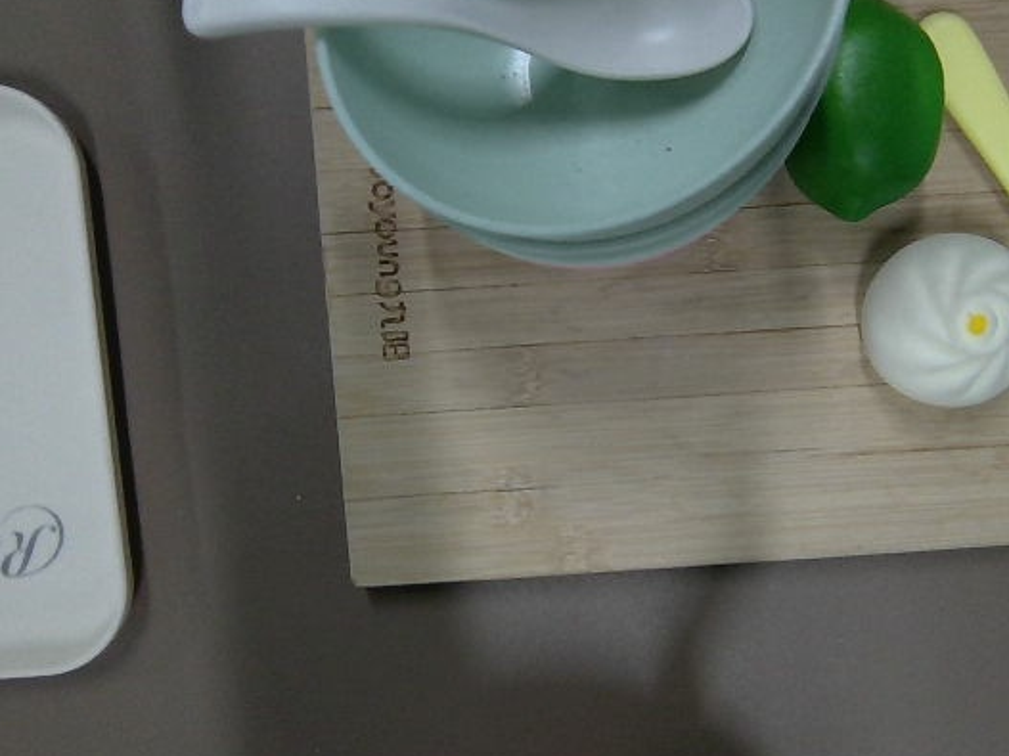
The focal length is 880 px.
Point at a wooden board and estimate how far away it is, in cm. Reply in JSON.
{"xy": [669, 448], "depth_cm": 32.6}
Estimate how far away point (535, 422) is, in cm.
32.6
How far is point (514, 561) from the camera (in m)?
0.329
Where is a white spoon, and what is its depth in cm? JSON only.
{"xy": [477, 6], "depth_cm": 22.9}
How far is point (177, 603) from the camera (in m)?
0.347
